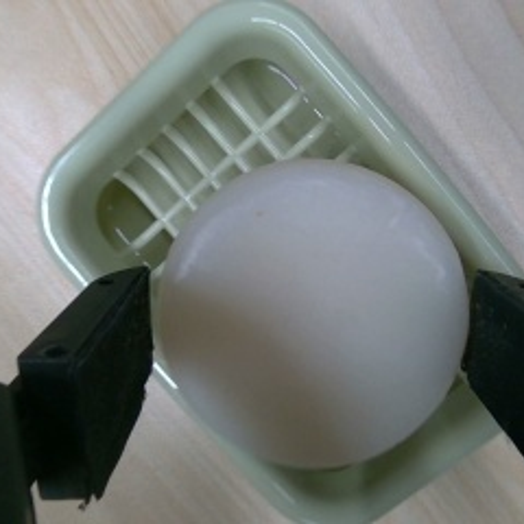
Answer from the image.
Prompt: What would you say the width of the white round soap near (x=311, y=313) is? Report lengths in cm. Round it.
Response: My estimate is 5 cm.

Prompt: For the pale green soap dish near (x=249, y=97) and the white round soap near (x=311, y=313), whose distance to the camera is larger?
Response: Farther: the pale green soap dish

